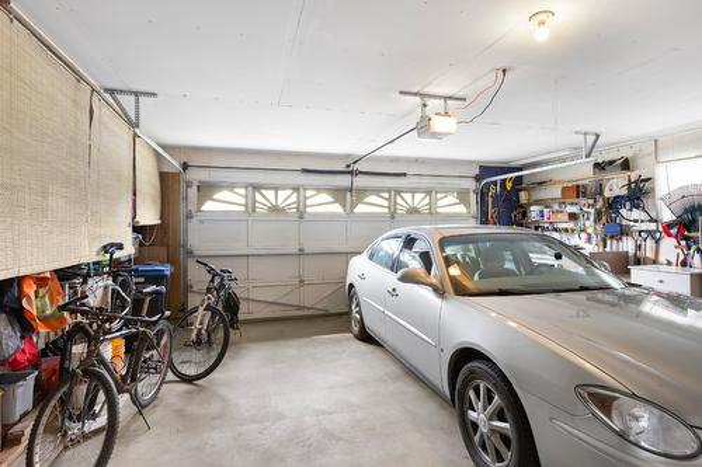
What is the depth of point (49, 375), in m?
2.230
